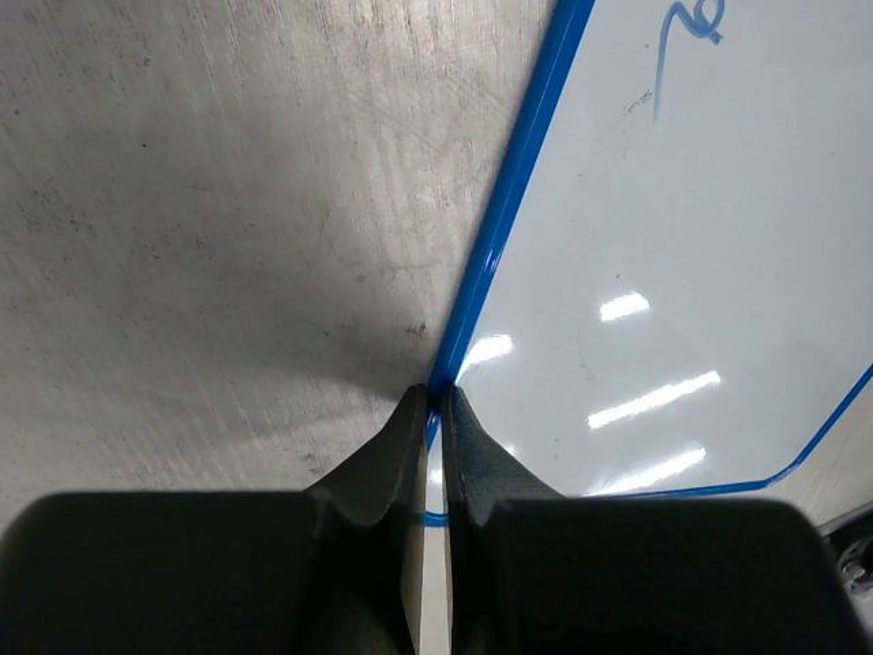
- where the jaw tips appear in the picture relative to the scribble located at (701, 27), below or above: Below.
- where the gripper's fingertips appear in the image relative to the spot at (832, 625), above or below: Above.
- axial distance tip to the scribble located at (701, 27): 4.1 centimetres.
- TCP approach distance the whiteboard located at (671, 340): 2.3 centimetres.
